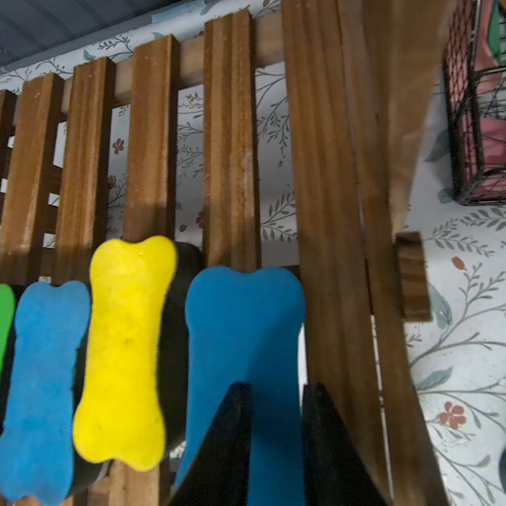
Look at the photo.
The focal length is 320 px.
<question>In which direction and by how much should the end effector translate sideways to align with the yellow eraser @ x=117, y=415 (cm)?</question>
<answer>About 5.5 cm to the left.</answer>
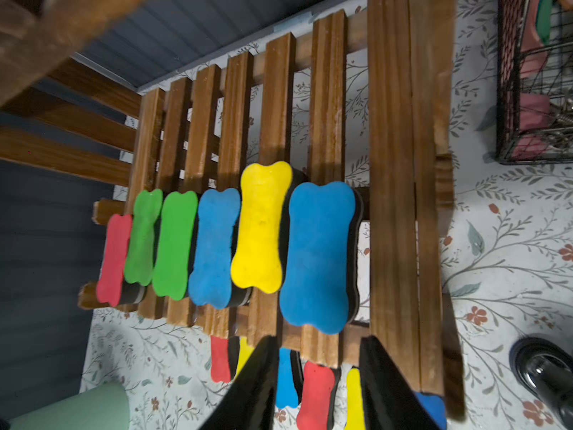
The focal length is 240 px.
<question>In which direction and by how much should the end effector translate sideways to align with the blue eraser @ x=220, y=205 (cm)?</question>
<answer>About 6.8 cm to the left.</answer>
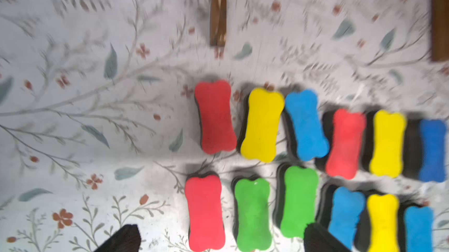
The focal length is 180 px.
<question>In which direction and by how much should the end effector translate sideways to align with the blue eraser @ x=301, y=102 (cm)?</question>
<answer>About 8.9 cm to the right.</answer>
